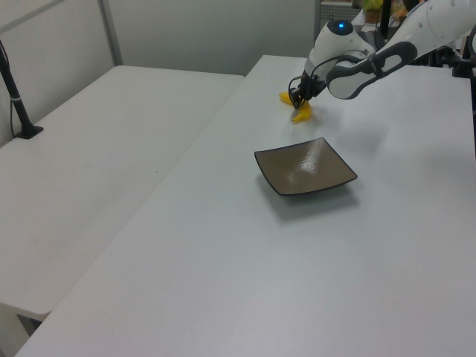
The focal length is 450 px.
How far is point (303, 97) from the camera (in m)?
1.461
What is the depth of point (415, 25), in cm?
106.0
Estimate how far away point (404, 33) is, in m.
1.075
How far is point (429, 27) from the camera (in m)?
1.040
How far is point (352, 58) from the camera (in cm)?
122.4
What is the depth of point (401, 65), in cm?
110.9
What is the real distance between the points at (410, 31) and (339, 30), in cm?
20.5
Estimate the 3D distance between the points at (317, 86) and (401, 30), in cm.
34.9
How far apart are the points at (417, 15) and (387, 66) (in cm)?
13.2
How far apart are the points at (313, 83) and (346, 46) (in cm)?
17.6
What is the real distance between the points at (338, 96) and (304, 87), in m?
0.200
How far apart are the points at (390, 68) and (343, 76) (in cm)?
12.3
